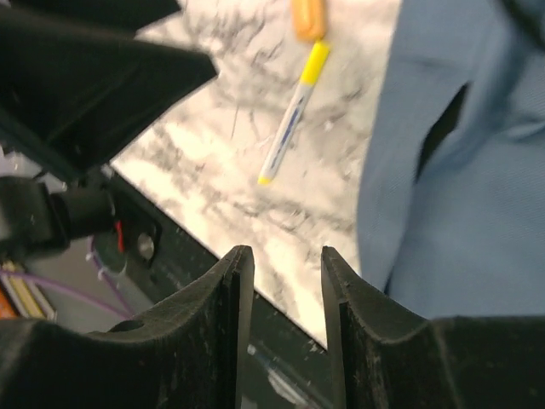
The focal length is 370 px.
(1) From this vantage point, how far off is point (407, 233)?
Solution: About 19.6 cm from the camera.
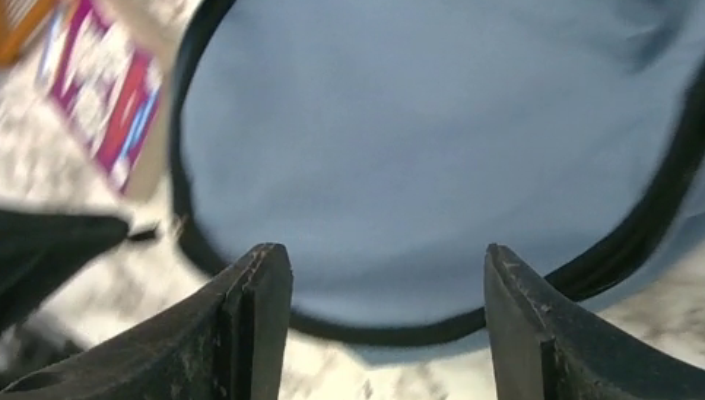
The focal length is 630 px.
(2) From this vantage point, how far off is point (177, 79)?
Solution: About 39.5 cm from the camera.
